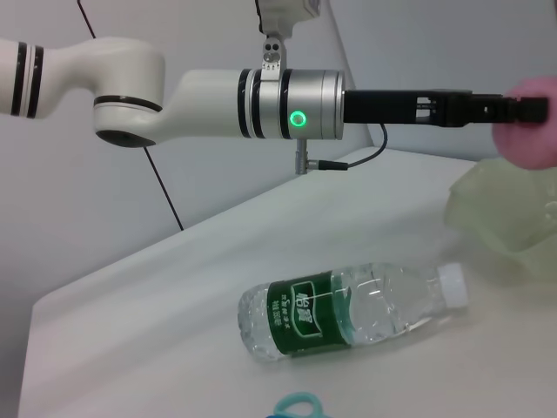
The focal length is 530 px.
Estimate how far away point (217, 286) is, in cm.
61.4
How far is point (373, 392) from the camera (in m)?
0.37
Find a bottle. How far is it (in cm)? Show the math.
Pixel: (348, 309)
Edge pixels: (239, 326), (465, 287)
Span in the image = √((465 - 239)² + (326 - 287)²) = 229 px
Physical span ≈ 17.6 cm
Distance = focal length · physical span / span in the image = 530 · 17.6 / 229 = 40.7 cm
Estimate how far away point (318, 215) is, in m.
0.71
